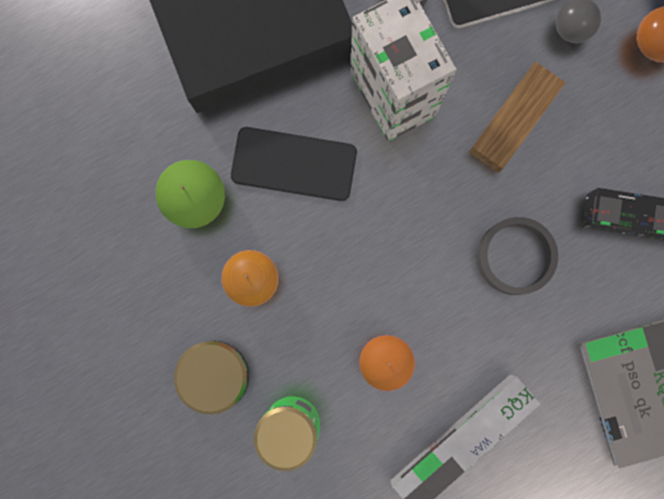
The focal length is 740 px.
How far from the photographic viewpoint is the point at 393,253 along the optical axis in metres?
0.910

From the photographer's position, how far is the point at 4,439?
2.931 feet

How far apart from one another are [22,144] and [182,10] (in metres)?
0.260

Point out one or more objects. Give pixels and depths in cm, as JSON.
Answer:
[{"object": "can", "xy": [287, 433], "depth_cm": 77.0}, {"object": "ball", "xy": [579, 20], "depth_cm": 88.4}]

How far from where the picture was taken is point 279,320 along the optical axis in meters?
0.903

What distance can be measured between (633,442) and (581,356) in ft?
0.373

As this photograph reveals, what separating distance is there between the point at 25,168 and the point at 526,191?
61.9 centimetres

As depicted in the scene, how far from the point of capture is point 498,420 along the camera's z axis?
2.788 feet

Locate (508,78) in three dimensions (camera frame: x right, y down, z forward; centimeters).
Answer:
(22.0, -21.3, 93.0)

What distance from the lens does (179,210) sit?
0.850 meters

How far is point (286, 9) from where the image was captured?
884mm

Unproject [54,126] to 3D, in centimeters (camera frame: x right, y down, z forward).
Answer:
(-34.5, -15.2, 93.1)

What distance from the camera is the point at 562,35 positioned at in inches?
35.80

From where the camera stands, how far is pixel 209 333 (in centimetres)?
90.3
